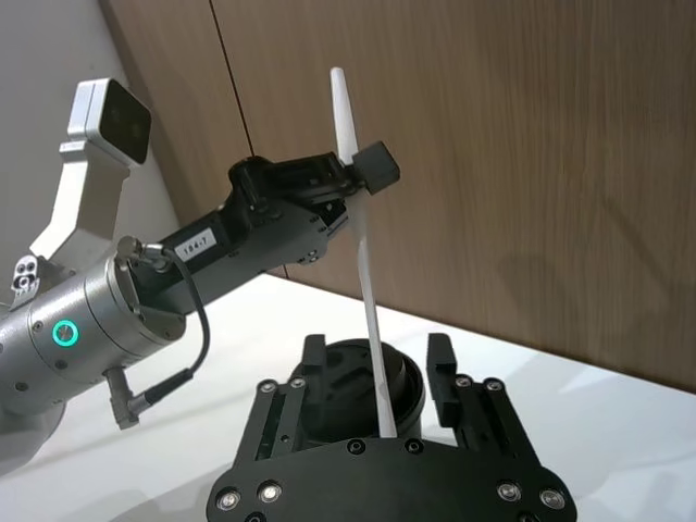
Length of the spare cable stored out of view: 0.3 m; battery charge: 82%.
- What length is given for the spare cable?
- 0.3 m
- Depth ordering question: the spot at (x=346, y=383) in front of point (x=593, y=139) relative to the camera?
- Yes
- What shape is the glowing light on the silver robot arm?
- A circular ring
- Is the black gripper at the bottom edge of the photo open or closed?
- The gripper is open, with its two jaws apart.
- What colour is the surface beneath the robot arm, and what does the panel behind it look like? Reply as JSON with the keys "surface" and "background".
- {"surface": "white", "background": "brown wood-grain panel"}
